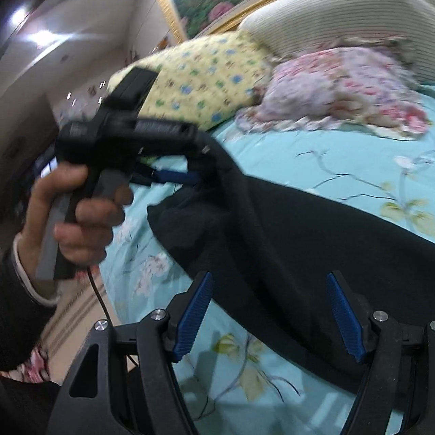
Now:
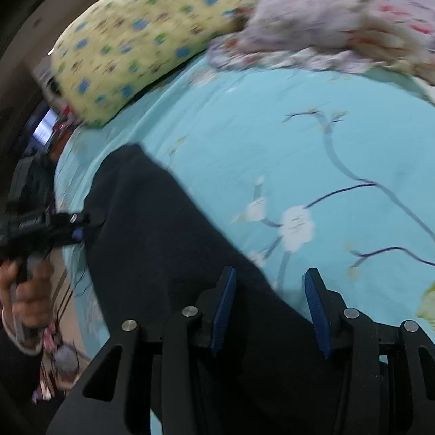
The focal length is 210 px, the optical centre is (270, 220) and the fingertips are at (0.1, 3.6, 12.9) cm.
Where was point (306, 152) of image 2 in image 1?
[309, 168]
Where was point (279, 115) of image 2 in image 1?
[291, 155]
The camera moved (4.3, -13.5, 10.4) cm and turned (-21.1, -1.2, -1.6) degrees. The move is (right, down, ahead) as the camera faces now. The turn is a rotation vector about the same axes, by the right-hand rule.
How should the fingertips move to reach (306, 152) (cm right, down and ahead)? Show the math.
In image 1: (309, 168)
Lens distortion: small
With the camera's turn undone = (309, 168) rotated by (21.1, 1.2, 1.6) degrees = (324, 74)
Shift in y = 74 - 152 = -78 px
Pixels from centre = 74 - 220 = -146 px
Depth = (focal length × move down - pixels from centre × move ahead) / shift = (210 × (-13.5) - (-146) × 10.4) / (-78) = (-2835 - (-1518.4)) / (-78) = -1316.6 / (-78) = 16.9 cm
Right of the camera ≈ 3.0 cm
Down from the camera ≈ -5.8 cm
From the fingertips = (right, down, depth) - fingertips = (3.0, -5.8, 16.9) - (0.1, 3.6, 12.9) = (2.9, -9.4, 4.0) cm
Is that point where the fingertips would close? no
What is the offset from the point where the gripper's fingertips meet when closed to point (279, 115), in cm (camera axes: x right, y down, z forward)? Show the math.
In image 1: (291, 155)
Lens distortion: noticeable, but triangulation still works here
With the camera's turn undone = (291, 155) rotated by (21.1, 1.2, 1.6) degrees = (304, 55)
Shift in y = 55 - 115 = -60 px
Pixels from centre = 55 - 220 = -165 px
Depth = (focal length × move down - pixels from centre × move ahead) / shift = (210 × (-13.5) - (-165) × 10.4) / (-60) = (-2835 - (-1716)) / (-60) = -1119 / (-60) = 18.6 cm
Right of the camera ≈ 0.9 cm
Down from the camera ≈ -10.2 cm
From the fingertips = (right, down, depth) - fingertips = (0.9, -10.2, 18.6) - (0.1, 3.6, 12.9) = (0.8, -13.8, 5.7) cm
Is that point where the fingertips would close? no
